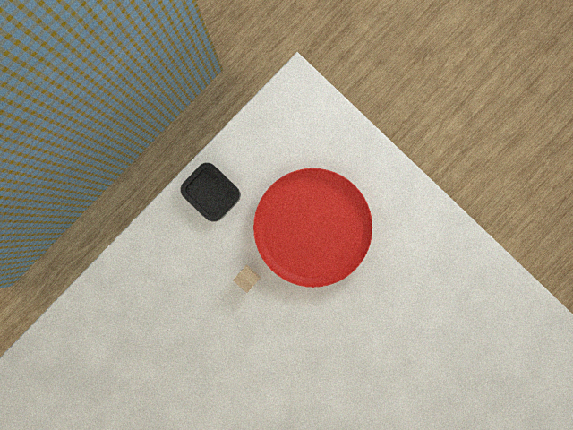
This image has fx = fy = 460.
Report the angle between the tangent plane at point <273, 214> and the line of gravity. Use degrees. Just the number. 90
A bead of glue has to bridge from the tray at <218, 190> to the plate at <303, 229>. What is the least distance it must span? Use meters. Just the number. 0.031
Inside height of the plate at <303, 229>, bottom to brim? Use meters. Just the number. 0.016
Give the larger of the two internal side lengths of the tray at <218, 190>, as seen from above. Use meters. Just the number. 0.062
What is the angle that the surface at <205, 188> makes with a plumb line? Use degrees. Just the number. 90
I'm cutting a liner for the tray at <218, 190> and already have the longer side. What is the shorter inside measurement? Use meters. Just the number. 0.051
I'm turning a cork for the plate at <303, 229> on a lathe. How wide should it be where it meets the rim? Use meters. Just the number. 0.175
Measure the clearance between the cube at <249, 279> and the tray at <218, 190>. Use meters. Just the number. 0.079
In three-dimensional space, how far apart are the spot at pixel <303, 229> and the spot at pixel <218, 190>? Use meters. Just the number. 0.142
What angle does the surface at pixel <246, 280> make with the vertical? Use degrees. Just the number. 90
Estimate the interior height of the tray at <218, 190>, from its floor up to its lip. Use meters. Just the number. 0.008
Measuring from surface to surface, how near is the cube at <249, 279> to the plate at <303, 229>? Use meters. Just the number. 0.020
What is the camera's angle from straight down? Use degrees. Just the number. 2
